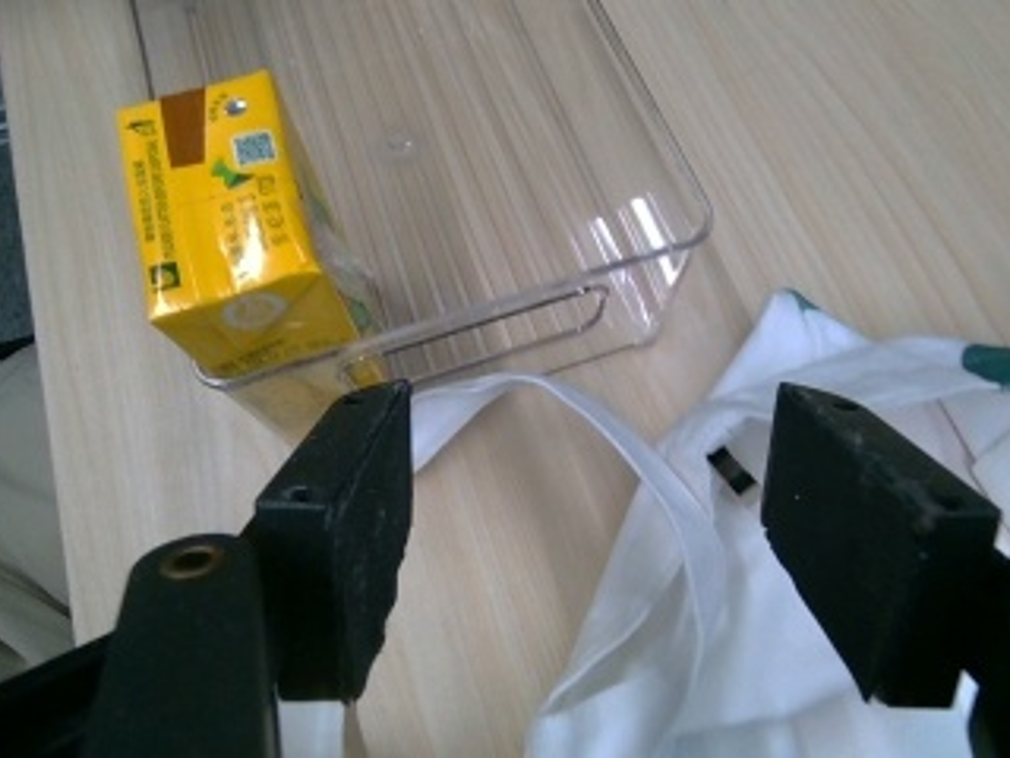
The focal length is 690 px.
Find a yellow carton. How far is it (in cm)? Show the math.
Location: (247, 304)
Endpoints: (191, 92), (274, 364)
Size in the image = √((274 − 191)² + (364 − 92)²) = 284 px
Physical size ≈ 7.1 cm
Depth = focal length × physical size / size in the image = 690 × 7.1 / 284 = 17.2 cm
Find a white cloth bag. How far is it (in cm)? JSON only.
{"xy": [673, 655], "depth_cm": 18.7}
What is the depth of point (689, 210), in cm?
29.1
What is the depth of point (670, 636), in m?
0.189
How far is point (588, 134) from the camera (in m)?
0.306
